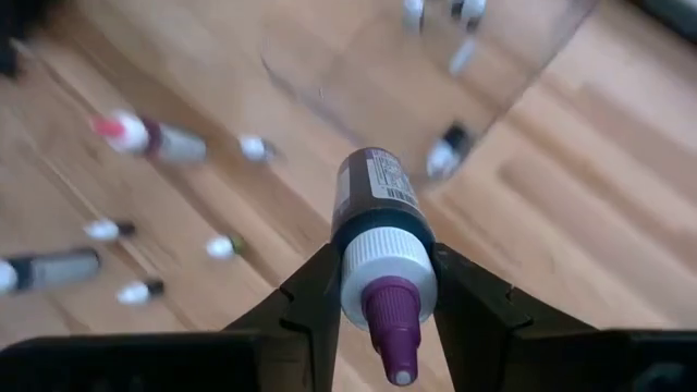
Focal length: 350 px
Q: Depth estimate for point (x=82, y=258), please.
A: 36.7 cm
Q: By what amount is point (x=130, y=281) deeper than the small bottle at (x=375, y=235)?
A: 28.2 cm
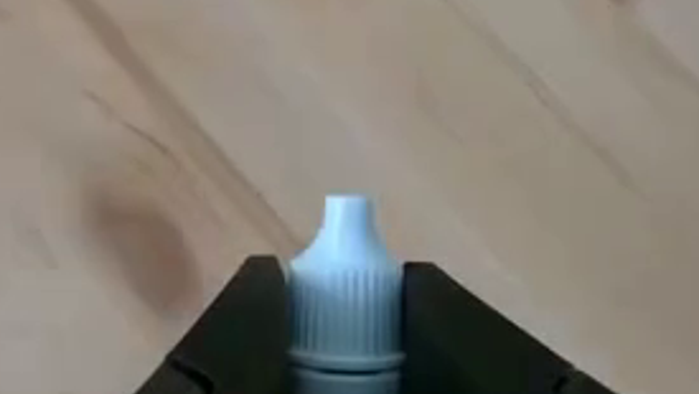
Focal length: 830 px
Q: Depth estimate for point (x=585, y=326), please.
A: 21.2 cm
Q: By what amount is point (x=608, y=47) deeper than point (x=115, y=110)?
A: 4.1 cm
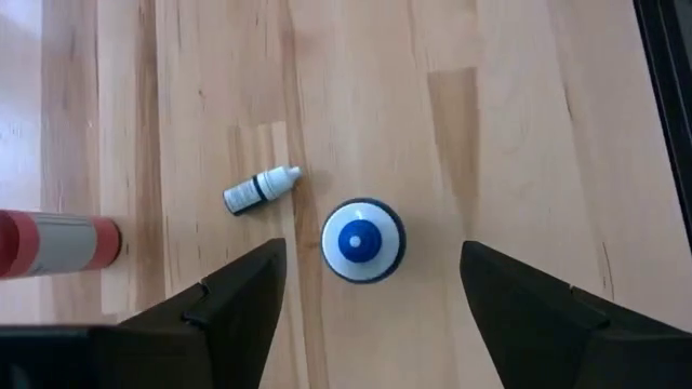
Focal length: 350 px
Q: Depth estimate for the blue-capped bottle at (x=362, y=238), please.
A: 11.8 cm
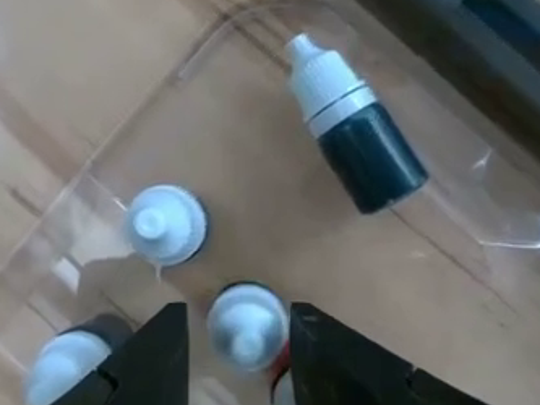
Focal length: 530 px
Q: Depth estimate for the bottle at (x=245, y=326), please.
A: 10.2 cm
